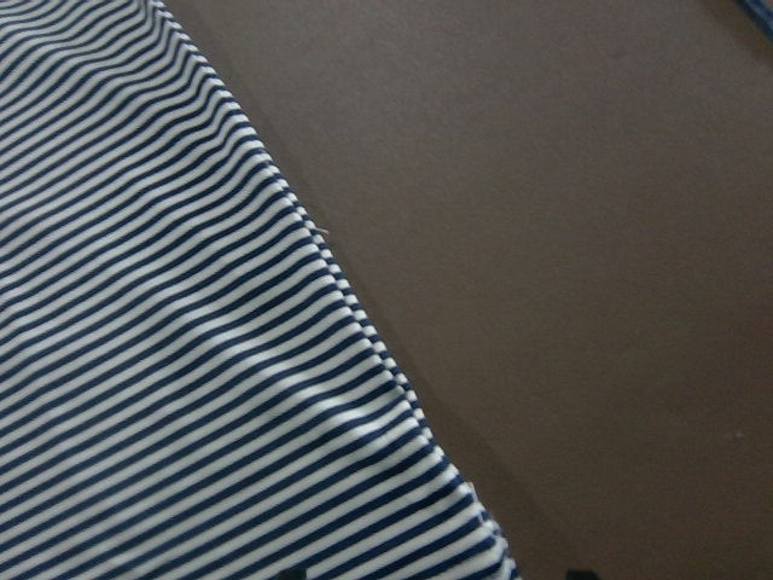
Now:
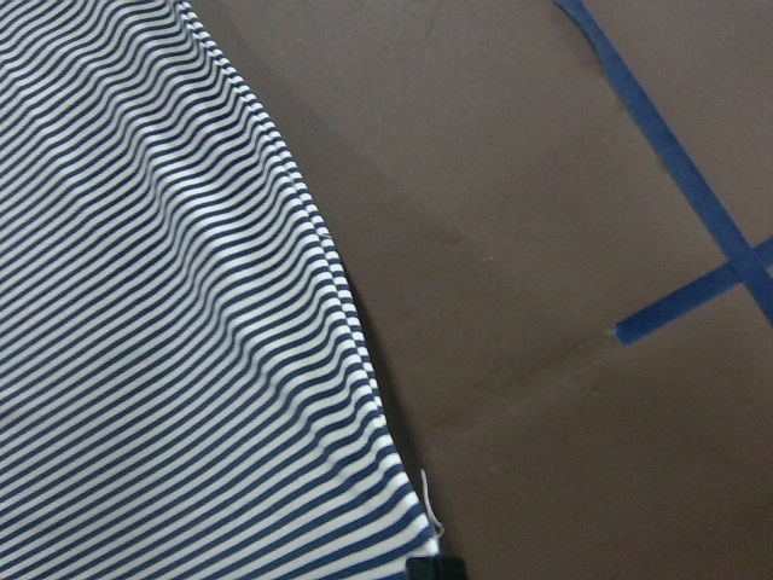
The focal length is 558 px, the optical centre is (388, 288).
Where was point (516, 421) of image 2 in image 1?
out of view
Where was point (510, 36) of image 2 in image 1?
[706, 100]
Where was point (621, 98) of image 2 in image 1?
out of view
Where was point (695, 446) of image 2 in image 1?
out of view
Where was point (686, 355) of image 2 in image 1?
out of view
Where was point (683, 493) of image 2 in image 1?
out of view
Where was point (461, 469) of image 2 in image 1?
out of view
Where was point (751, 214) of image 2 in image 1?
out of view
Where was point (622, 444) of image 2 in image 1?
out of view
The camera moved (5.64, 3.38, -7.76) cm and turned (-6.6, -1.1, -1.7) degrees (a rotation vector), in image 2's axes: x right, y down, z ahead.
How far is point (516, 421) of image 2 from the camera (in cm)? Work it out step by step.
Same point in image 1: out of view, so can't triangulate
Depth by eye ≈ 23.9 cm
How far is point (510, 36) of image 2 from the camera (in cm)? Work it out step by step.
Same point in image 1: (706, 100)
Lens distortion: small
Corrected for the turn = (706, 100) rotated by (6.6, 1.1, 1.7) degrees = (742, 33)
Shift in x = 742 − 510 = 232 px
Pixels from centre = 742 − 388 = 354 px
Depth = (focal length × move right − pixels from centre × move ahead) ÷ shift = (558 × 5.64 − 354 × (-7.76)) ÷ 232 = (3147.12 − (-2747.04)) ÷ 232 = 5894.16 ÷ 232 = 25.4 cm
